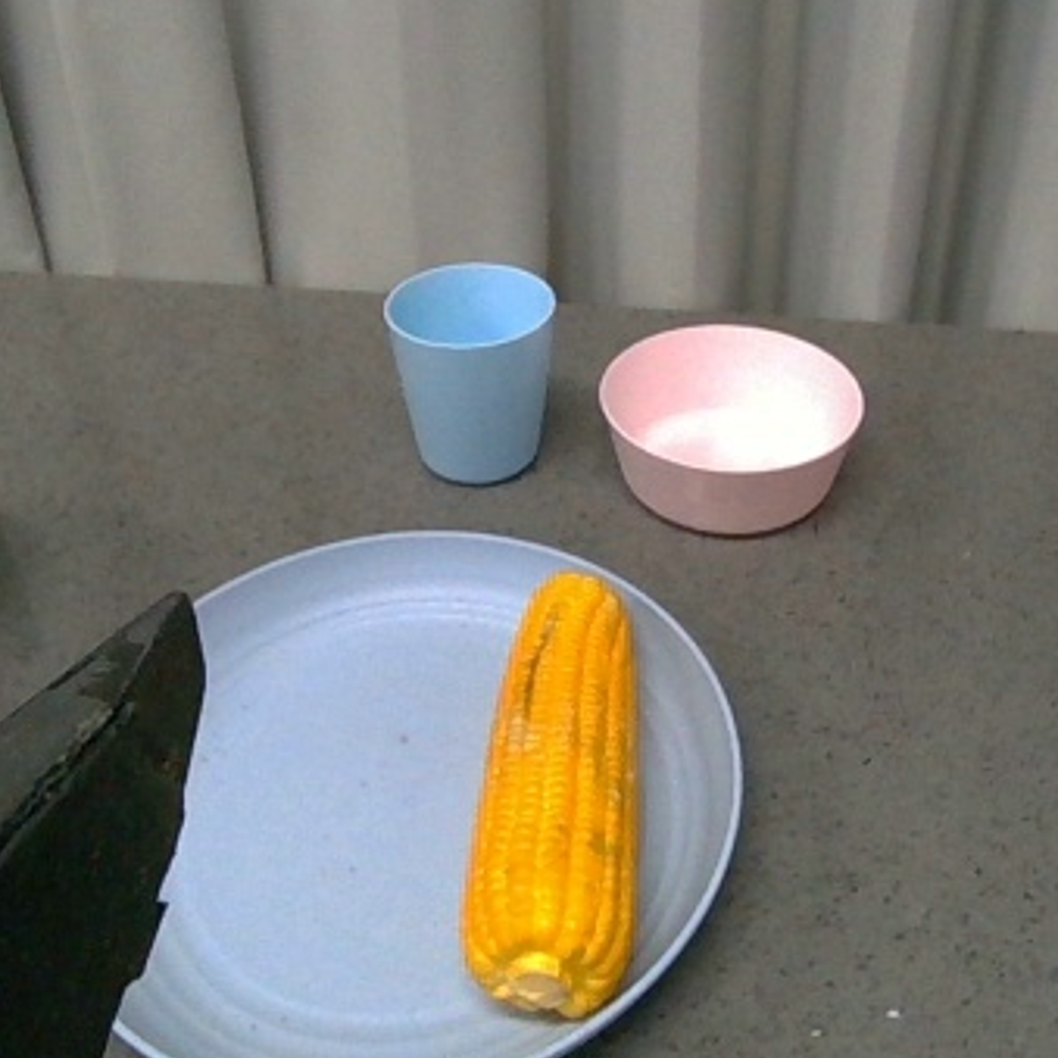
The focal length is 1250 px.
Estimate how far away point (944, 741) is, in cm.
43.9
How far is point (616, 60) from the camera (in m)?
0.67
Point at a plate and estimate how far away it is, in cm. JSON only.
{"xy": [304, 956], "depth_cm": 36.7}
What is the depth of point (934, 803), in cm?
41.7
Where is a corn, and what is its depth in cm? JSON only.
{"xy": [553, 878], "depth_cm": 34.3}
